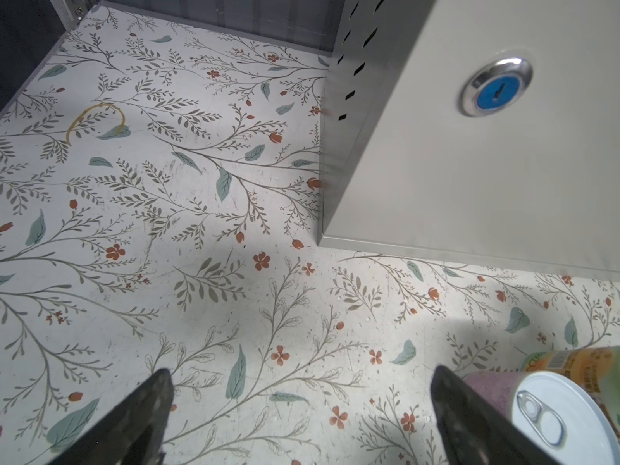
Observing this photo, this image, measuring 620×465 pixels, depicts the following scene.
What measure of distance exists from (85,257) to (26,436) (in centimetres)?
11.8

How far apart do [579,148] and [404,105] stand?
0.345ft

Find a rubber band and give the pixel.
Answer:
[95, 120]

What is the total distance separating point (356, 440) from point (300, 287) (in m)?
0.118

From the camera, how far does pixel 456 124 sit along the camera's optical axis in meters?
0.138

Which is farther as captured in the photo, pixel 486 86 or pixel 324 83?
pixel 324 83

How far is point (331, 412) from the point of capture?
205 mm

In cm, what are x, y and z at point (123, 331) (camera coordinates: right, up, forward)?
(-14.8, -7.3, 20.0)

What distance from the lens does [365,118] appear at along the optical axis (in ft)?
0.518

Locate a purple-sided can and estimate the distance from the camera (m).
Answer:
(564, 419), 0.177 m

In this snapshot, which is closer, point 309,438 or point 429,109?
point 429,109

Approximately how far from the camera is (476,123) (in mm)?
138

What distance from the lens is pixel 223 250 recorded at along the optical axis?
244 millimetres

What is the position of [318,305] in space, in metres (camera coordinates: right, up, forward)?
(0.007, -0.063, 0.240)

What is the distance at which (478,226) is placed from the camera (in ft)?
0.738

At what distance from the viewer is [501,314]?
0.272 m

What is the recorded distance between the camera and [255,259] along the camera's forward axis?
9.70 inches

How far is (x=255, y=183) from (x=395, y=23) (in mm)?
191

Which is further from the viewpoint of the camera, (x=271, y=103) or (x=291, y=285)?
(x=271, y=103)
